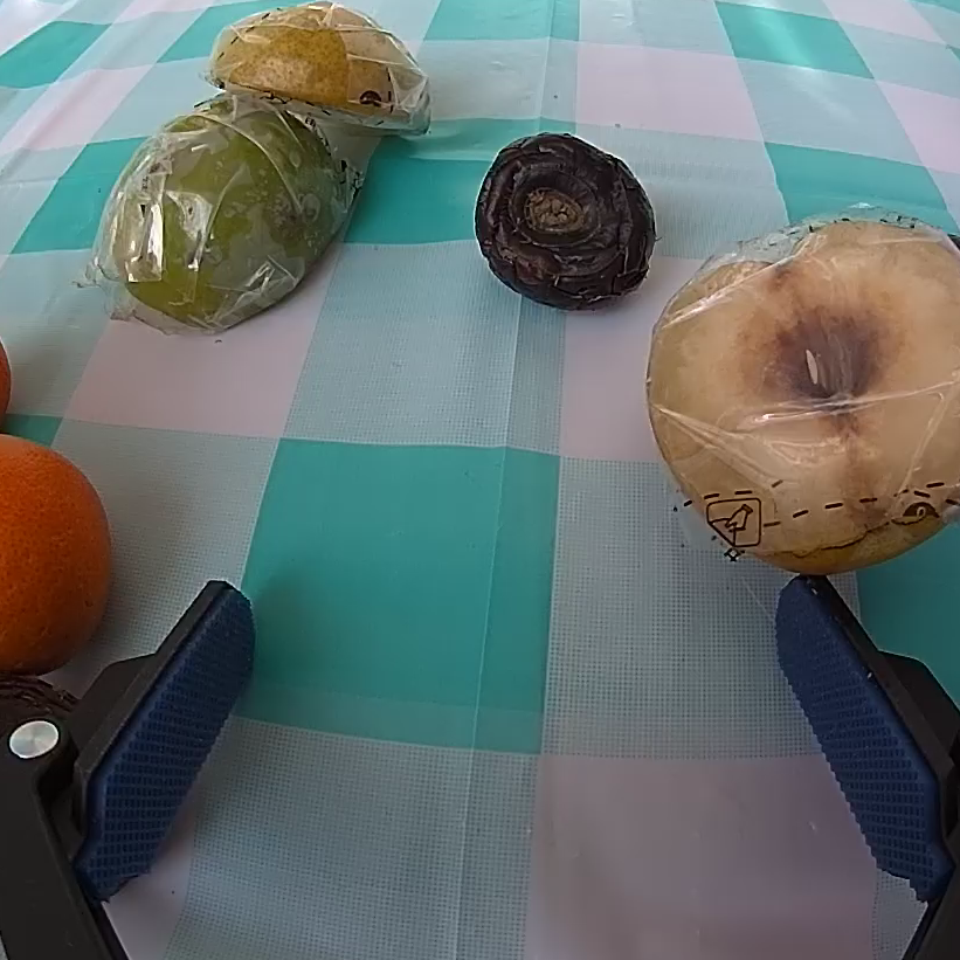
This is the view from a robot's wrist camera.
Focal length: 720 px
Suppose a toss meant for the dark wrinkled fruit at [560, 216] hit the green fruit at [222, 212] instead. Did it go wide to the right or left of the target, as seen by the camera?
Answer: Left
If this camera image were flipped horizontally twice, which side of the green fruit at [222, 212] would the dark wrinkled fruit at [560, 216] be on: left or right?
Answer: Right
